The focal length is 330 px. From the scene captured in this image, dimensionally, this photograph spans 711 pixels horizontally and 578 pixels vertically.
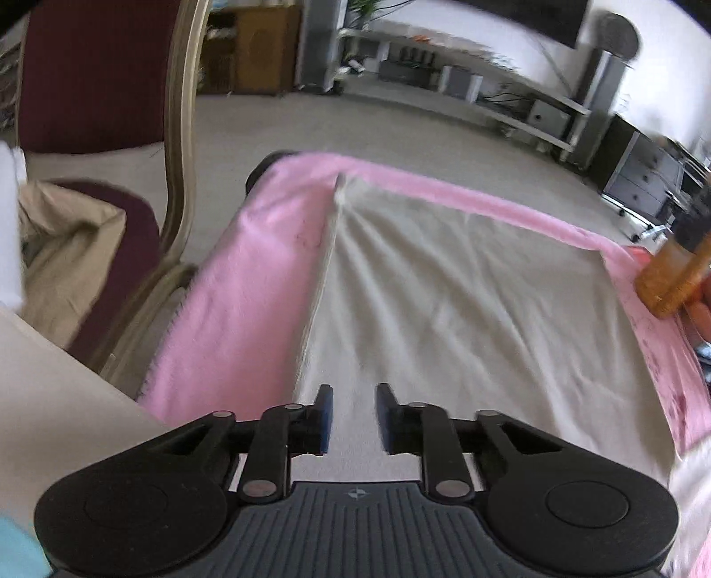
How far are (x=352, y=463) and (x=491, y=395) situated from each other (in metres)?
0.114

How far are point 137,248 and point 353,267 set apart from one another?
0.189m

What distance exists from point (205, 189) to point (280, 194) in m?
0.841

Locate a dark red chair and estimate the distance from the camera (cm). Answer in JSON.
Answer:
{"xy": [178, 111], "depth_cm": 22.4}

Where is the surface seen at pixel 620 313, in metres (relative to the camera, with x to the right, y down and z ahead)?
(0.328, 0.001, 0.319)

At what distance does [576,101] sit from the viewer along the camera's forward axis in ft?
5.041

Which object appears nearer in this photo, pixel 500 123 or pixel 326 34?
pixel 326 34

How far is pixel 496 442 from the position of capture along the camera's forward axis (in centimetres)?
7.7

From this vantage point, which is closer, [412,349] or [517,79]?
[412,349]

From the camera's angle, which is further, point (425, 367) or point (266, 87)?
point (266, 87)

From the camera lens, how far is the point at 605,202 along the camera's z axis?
166.6cm

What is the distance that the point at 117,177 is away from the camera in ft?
3.339

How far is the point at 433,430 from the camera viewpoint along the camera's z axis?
8.6cm

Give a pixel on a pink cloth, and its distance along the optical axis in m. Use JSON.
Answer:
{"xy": [249, 276], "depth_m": 0.264}

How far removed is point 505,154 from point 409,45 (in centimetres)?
88.9

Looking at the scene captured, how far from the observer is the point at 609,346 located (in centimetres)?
28.1

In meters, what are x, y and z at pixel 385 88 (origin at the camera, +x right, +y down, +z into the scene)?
(0.174, -1.457, 1.783)

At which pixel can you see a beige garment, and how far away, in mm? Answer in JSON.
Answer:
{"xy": [467, 289], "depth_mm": 292}

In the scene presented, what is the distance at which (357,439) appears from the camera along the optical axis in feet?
0.626

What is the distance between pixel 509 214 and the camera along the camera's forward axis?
0.403 metres

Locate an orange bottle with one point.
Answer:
[676, 280]
